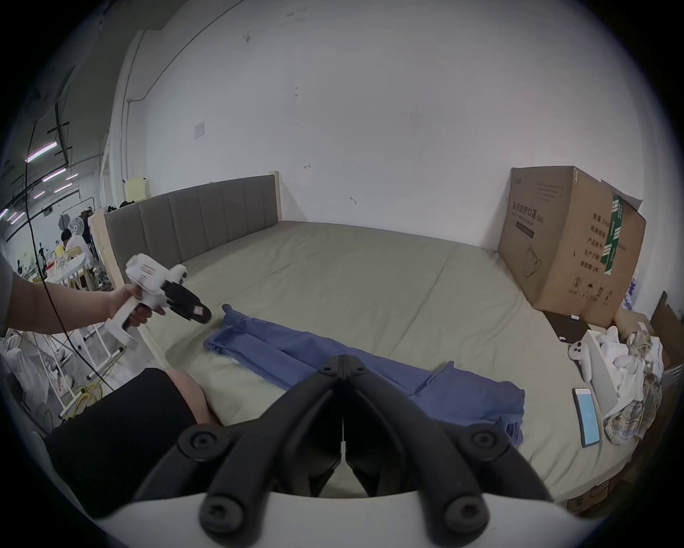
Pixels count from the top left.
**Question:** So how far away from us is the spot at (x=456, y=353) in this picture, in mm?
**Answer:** 376 millimetres

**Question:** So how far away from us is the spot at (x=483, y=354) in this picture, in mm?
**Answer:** 363 millimetres

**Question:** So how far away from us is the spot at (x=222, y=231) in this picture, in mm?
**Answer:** 1018 millimetres

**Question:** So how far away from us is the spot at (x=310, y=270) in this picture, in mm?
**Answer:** 723 millimetres

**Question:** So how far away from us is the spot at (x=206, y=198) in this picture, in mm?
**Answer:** 871 millimetres

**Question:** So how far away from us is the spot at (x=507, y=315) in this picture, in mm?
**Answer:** 472 millimetres

